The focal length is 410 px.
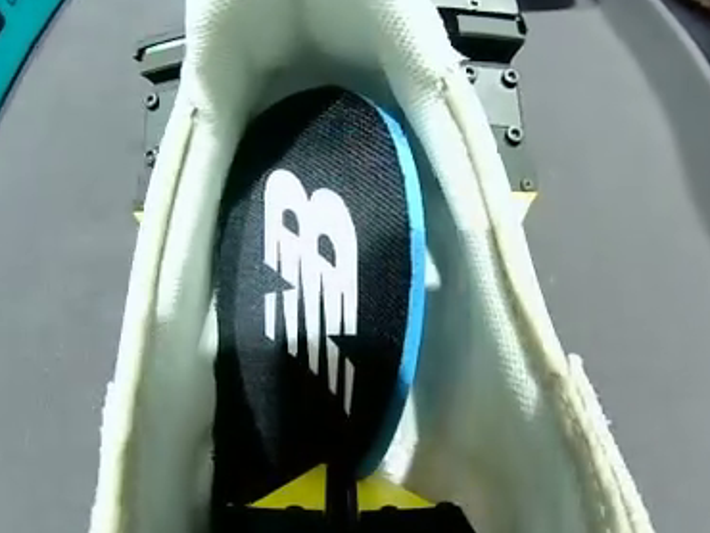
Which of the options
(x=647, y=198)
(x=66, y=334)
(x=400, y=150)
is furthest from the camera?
(x=647, y=198)

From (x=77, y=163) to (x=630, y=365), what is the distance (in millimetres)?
295

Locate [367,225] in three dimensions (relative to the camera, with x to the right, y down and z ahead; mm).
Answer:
(3, -10, 95)

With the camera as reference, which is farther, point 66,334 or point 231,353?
point 66,334

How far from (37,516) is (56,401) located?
61mm

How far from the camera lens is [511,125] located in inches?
4.49

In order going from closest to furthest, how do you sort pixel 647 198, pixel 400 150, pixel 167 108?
pixel 400 150 < pixel 167 108 < pixel 647 198

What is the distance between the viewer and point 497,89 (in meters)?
0.115

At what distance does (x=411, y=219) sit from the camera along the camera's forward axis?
0.297 ft

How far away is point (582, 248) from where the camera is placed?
6.50 inches

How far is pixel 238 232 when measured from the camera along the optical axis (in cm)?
10.0

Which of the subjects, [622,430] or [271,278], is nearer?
[271,278]

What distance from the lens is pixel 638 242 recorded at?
0.167 meters

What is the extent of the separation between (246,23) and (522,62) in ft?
0.644

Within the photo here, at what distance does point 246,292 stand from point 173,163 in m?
0.041

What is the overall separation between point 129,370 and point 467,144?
0.229 ft

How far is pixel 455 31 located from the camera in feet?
0.358

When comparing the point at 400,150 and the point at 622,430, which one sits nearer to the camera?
the point at 400,150

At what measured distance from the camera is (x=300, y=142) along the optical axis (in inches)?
3.90

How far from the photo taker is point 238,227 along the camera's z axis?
10.0cm

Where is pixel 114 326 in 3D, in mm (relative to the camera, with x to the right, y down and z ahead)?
(-103, 23, 151)

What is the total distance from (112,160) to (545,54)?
257 mm

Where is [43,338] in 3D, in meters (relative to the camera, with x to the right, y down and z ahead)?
(-0.148, 0.028, 0.149)
